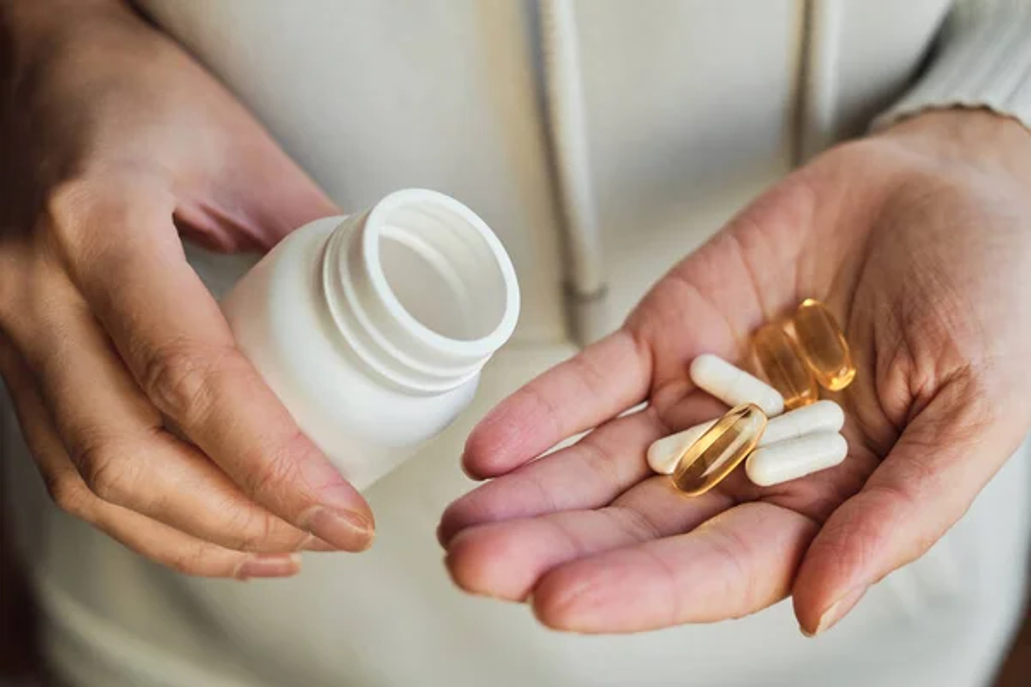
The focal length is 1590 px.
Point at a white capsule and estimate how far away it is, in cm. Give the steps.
Position in the image: (796, 457)
Endpoints: (746, 471), (847, 443)
Size in pixels = √((847 - 746)² + (471 - 443)²) = 105 px
Real size ≈ 2.1 cm
Distance from the camera = focal length × real size / size in pixels = 1590 × 2.1 / 105 = 31.8 cm
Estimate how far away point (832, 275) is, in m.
0.37
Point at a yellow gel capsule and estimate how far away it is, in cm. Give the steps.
Position in the image: (720, 450)
Endpoints: (677, 488), (760, 409)
Size in pixels = √((760 - 677)² + (488 - 409)²) = 115 px
Real size ≈ 2.3 cm
Distance from the camera = focal length × real size / size in pixels = 1590 × 2.3 / 115 = 31.8 cm
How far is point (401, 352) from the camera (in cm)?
28.5
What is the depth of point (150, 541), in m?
0.35
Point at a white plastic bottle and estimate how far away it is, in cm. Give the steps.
Position in the image: (377, 323)
Endpoints: (287, 406), (487, 227)
Size in pixels = √((487 - 287)² + (406 - 227)²) = 268 px
Real size ≈ 5.0 cm
Distance from the camera = focal length × real size / size in pixels = 1590 × 5.0 / 268 = 29.7 cm
